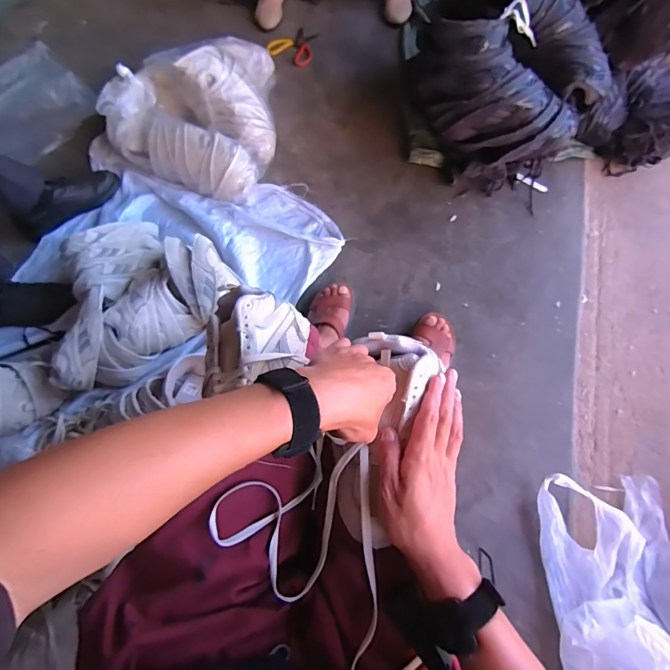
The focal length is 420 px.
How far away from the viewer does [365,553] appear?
39.3 centimetres

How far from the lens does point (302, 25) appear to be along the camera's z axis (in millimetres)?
1335

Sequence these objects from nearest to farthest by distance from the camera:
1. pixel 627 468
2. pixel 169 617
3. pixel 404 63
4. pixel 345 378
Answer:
pixel 345 378, pixel 169 617, pixel 627 468, pixel 404 63

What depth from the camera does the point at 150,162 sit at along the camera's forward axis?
3.427 feet

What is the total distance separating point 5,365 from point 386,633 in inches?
33.56

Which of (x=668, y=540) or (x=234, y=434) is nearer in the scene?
(x=234, y=434)

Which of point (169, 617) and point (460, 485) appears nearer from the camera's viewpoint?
point (169, 617)

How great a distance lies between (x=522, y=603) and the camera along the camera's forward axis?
77.7 cm

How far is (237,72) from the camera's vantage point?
3.371 ft

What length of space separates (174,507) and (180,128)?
0.986 meters

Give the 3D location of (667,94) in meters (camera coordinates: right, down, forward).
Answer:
(0.842, -0.610, 1.053)

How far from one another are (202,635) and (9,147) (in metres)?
1.253

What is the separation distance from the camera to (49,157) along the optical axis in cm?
108.0

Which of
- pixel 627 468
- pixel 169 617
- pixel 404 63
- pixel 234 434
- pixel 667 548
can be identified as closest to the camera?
pixel 234 434

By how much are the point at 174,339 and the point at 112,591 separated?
1.935 ft

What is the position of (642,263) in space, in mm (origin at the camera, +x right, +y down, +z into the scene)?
(778, -181, 1051)

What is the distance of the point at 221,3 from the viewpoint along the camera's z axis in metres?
1.343

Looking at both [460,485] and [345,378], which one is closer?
[345,378]

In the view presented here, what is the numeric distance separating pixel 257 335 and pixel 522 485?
682mm

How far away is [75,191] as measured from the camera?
101.3 cm

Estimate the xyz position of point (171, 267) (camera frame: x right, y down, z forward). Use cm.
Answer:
(-33.9, -14.0, 86.2)

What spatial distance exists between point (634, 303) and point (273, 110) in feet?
3.555

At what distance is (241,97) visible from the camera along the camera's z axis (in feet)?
3.354
